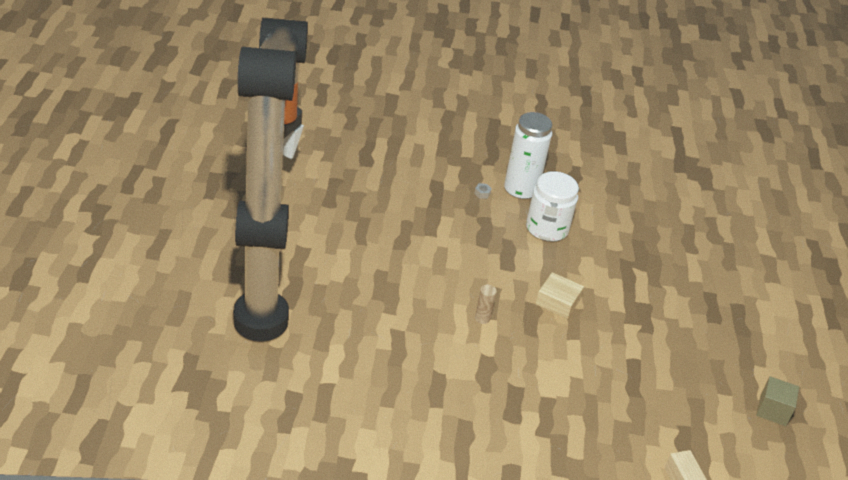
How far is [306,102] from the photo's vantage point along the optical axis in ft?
6.903

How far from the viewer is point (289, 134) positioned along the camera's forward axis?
1.808m

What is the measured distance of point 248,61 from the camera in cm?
137.4

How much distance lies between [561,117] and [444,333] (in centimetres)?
65.2

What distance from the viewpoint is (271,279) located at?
1580 mm

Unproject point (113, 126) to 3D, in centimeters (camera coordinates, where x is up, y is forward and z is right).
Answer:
(20.6, 198.4, -56.3)

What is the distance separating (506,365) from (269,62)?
0.593 meters

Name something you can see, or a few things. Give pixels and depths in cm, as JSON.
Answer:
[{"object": "cylinder", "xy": [485, 304], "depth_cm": 168.8}, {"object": "block", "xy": [559, 295], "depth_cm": 173.9}]

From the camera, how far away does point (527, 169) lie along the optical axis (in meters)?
1.908

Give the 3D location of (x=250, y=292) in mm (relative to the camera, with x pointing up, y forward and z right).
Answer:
(-77, 1596, -253)

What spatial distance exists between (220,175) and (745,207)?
95.3 cm

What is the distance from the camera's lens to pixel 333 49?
7.389 feet

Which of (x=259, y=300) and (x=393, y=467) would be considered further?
(x=259, y=300)

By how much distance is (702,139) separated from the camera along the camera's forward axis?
2.158 meters

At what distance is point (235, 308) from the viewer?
1637 mm

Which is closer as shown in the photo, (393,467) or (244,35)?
(393,467)

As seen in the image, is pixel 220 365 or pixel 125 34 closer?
pixel 220 365

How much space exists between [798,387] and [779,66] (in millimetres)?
999
